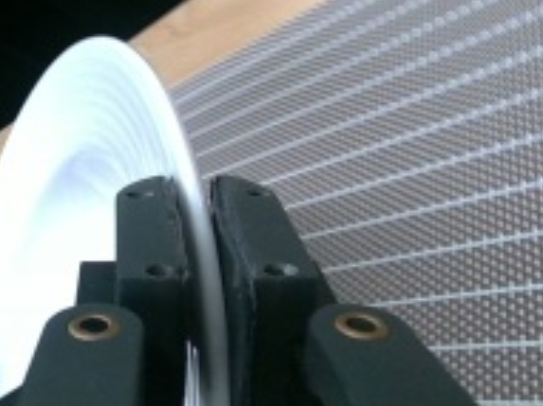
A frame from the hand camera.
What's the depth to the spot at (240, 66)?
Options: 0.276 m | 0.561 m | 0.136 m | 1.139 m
0.276 m
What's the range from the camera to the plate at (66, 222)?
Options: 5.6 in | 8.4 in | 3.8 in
8.4 in
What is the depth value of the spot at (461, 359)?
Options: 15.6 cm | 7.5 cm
15.6 cm
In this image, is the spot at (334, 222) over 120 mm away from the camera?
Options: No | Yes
Yes
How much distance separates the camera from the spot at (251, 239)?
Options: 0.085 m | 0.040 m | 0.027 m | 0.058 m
0.085 m
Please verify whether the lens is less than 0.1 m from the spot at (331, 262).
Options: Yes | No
No
